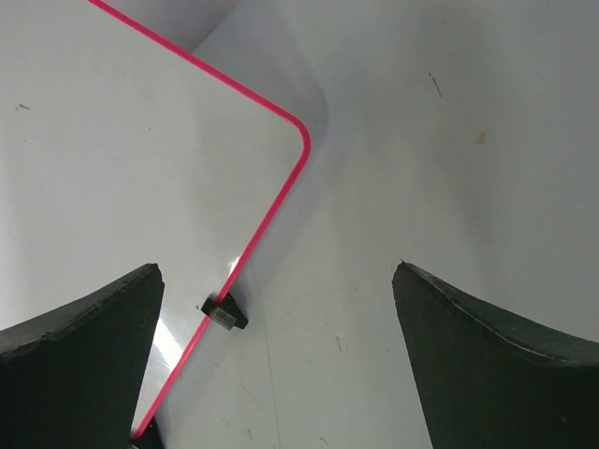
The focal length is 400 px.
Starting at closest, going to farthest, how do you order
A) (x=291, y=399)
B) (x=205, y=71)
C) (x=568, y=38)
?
(x=568, y=38)
(x=291, y=399)
(x=205, y=71)

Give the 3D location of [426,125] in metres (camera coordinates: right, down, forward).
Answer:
(0.087, -0.068, 0.281)

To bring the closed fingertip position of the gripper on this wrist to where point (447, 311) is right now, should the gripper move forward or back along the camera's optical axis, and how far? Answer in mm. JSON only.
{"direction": "back", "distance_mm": 46}

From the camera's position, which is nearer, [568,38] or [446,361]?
[446,361]

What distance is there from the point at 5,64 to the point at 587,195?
0.424m

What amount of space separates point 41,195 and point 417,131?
311 millimetres

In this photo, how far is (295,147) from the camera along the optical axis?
323 mm

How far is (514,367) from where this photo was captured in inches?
2.96

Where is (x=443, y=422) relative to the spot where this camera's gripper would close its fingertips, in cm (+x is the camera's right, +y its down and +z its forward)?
(4.6, 3.4, -4.2)

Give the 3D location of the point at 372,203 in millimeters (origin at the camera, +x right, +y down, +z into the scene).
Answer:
(51, -15, 291)

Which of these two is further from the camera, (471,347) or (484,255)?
(484,255)

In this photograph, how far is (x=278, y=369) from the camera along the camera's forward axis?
30.1 centimetres

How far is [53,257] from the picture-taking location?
0.341 metres

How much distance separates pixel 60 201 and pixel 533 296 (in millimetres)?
352

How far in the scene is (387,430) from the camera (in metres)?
0.235

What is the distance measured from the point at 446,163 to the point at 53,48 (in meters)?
0.320

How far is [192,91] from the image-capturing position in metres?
0.320

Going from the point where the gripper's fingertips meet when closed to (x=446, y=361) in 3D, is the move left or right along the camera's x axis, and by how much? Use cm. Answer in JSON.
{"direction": "right", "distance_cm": 4.6}

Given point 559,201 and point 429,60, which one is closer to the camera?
point 559,201

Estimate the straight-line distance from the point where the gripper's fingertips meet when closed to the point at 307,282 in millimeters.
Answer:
162

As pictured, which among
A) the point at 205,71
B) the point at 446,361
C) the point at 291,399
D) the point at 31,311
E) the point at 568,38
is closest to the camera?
the point at 446,361

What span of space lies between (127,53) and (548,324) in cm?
34.2

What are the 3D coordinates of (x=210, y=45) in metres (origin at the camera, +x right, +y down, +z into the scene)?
(-0.125, -0.250, 0.554)

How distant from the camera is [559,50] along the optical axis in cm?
23.7

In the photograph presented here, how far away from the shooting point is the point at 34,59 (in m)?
0.321

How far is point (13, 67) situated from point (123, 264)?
188 millimetres

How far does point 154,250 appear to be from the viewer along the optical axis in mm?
336
